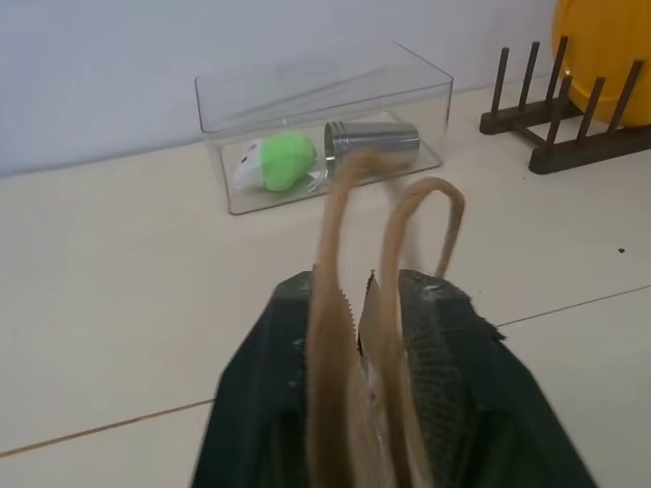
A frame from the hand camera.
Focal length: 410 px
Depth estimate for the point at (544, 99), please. About 20.6 inches
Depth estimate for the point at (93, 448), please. About 9.6 inches
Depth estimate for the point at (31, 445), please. About 9.8 inches
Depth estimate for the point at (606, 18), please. About 15.8 inches
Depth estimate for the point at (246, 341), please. About 2.8 inches
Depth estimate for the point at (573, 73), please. About 17.9 inches
